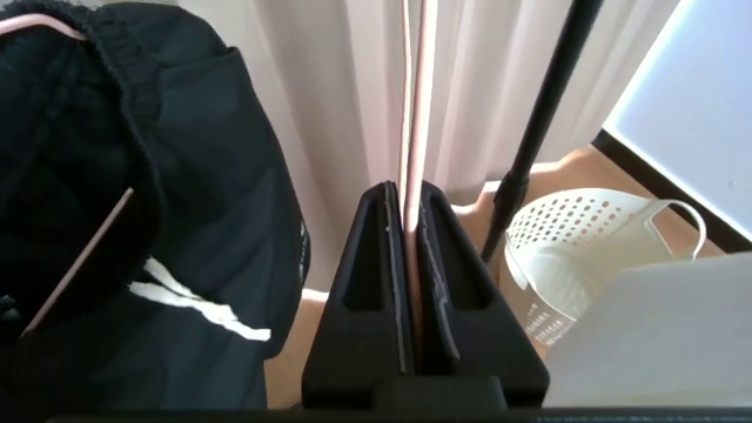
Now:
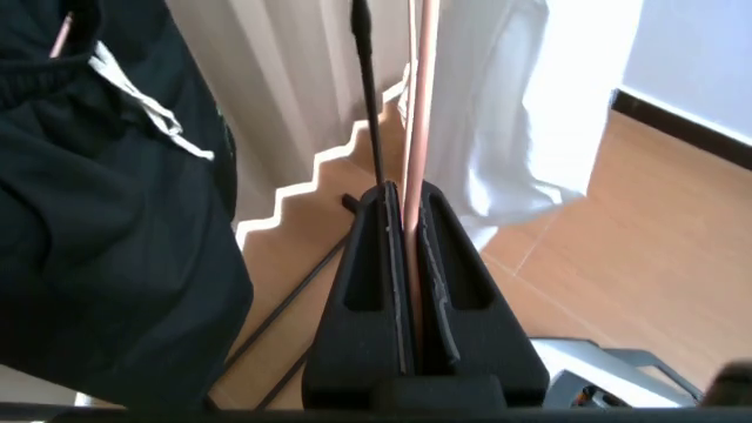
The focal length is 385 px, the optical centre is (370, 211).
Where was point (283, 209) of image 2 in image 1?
hidden
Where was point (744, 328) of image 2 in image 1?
out of view
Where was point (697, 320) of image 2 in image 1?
out of view
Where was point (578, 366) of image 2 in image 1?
out of view
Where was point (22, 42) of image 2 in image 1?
[45, 243]
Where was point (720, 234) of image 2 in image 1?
out of view
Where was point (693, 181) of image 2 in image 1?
out of view
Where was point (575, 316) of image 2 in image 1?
out of view
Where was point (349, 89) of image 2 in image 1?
[452, 181]
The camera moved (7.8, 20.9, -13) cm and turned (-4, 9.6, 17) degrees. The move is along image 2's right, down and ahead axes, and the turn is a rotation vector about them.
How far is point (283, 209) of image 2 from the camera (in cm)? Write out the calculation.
Same point in image 1: hidden, so can't triangulate
Depth ≈ 139.2 cm
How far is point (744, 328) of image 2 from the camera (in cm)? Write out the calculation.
Same point in image 1: out of view, so can't triangulate
Depth ≈ 103.4 cm
